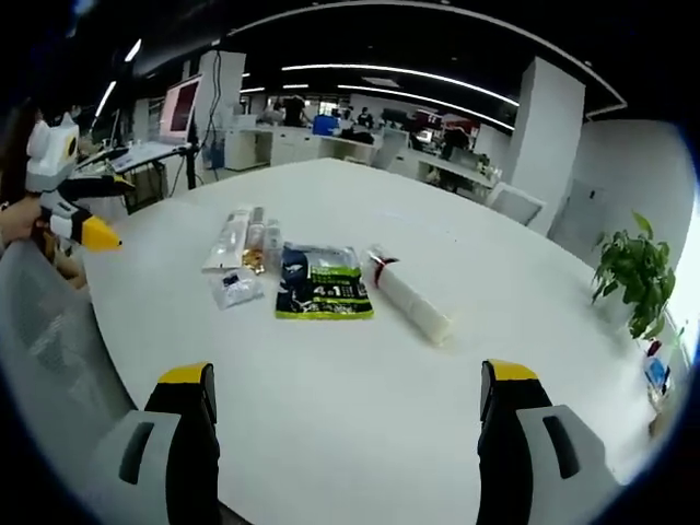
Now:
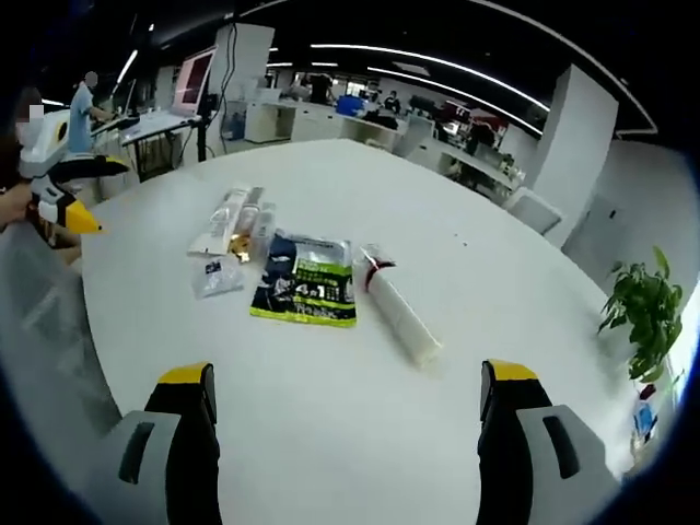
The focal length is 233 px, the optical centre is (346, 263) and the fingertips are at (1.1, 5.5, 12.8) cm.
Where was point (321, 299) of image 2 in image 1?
[338, 297]
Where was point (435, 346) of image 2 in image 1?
[447, 323]
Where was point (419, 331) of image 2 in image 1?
[431, 313]
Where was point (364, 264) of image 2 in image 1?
[371, 264]
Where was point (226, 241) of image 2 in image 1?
[239, 256]
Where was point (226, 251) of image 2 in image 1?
[241, 264]
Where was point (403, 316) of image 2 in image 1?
[415, 302]
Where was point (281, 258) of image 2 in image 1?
[294, 267]
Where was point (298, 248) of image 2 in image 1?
[307, 257]
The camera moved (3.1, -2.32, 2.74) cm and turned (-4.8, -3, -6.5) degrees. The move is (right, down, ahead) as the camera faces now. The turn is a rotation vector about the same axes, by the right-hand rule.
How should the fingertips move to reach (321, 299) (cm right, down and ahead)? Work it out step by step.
In image 1: (338, 297)
Lens distortion: small
Without the rotation = (338, 297) rotated by (4.8, 3, 6.5) degrees = (348, 277)
Parallax in x = 348 - 321 = 27 px
Pixels from centre = 348 - 346 = 2 px
Depth = (focal length * move right - pixels from centre * move ahead) / parallax = (233 * 3.1 - 2 * 2.74) / 27 = (722.3 - 5.48) / 27 = 716.82 / 27 = 26.5 cm
Right of the camera = (x - centre x) * depth / focal length = (321 - 346) * 26.5 / 233 = -2.8 cm
Down from the camera = (y - centre y) * depth / focal length = (299 - 263) * 26.5 / 233 = 4.1 cm
Offset = (right, down, depth) - fingertips = (-2.8, 4.1, 26.5) - (1.1, 5.5, 12.8) = (-3.9, -1.4, 13.7) cm
If I closed now, would that point be between the fingertips? no
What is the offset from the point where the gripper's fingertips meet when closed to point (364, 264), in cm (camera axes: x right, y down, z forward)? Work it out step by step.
In image 1: (371, 264)
Lens distortion: small
Without the rotation = (371, 264) rotated by (4.8, 3, 6.5) degrees = (384, 248)
Parallax in x = 384 - 364 = 20 px
Pixels from centre = 384 - 346 = 38 px
Depth = (focal length * move right - pixels from centre * move ahead) / parallax = (233 * 3.1 - 38 * 2.74) / 20 = (722.3 - 104.12) / 20 = 618.18 / 20 = 30.9 cm
Right of the camera ≈ 2.5 cm
Down from the camera ≈ 0.0 cm
Offset = (right, down, depth) - fingertips = (2.5, 0.0, 30.9) - (1.1, 5.5, 12.8) = (1.4, -5.5, 18.1) cm
If I closed now, would that point be between the fingertips? no
